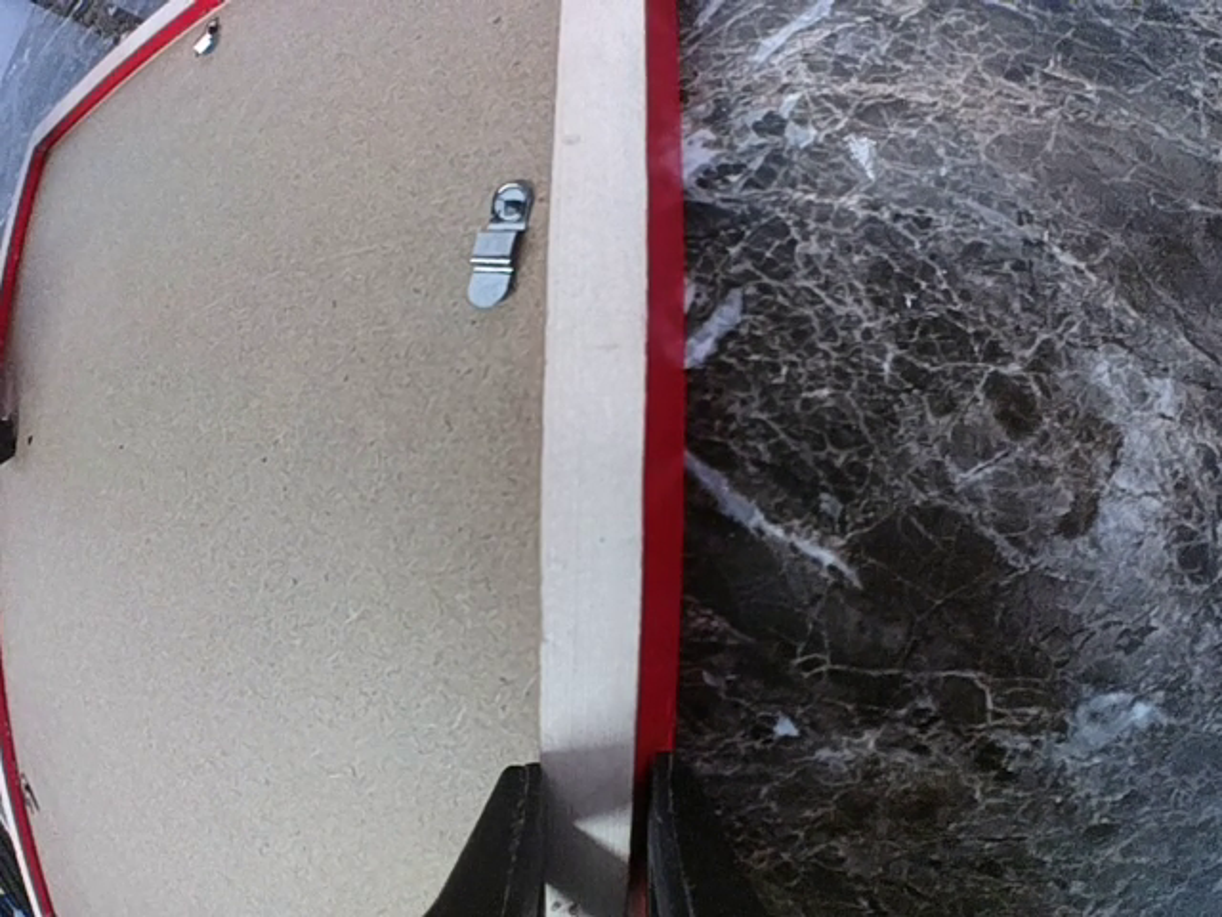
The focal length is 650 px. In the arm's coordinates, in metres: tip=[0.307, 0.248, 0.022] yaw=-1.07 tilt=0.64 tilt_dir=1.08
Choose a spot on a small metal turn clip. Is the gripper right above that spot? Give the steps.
Small metal turn clip: pixel (493, 258)
Spot straight below the gripper: (596, 791)
Offset right in the image: about -0.022 m
Offset up in the image: about 0.089 m
Image right, in the arm's axes = (cos(yaw), sin(yaw)) = (cos(-1.07), sin(-1.07)) = (0.480, -0.877)
Image up, in the arm's axes = (-sin(yaw), cos(yaw)) = (0.877, 0.480)
Move = offset right * image right + offset up * image up = -0.022 * (0.480, -0.877) + 0.089 * (0.877, 0.480) = (0.067, 0.062) m
New position = tip + move = (0.307, 0.248) + (0.067, 0.062) = (0.374, 0.310) m
Distance to move = sqrt(0.067^2 + 0.062^2) = 0.091 m
Lined up (within 0.02 m)? 0.091 >= 0.02, so no
